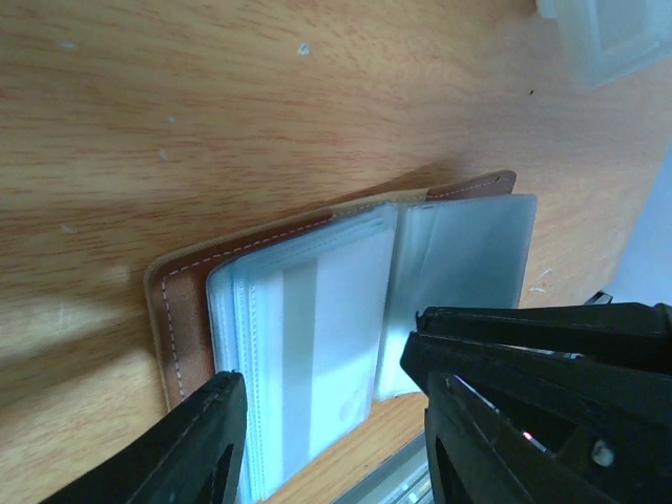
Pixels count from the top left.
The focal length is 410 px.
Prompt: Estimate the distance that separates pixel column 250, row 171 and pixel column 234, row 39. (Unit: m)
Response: 0.030

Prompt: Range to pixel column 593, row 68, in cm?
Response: 15.2

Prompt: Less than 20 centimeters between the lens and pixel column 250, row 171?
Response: Yes

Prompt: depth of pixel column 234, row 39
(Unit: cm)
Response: 8.9

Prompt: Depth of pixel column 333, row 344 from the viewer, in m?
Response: 0.139

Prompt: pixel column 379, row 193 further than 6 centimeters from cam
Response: Yes

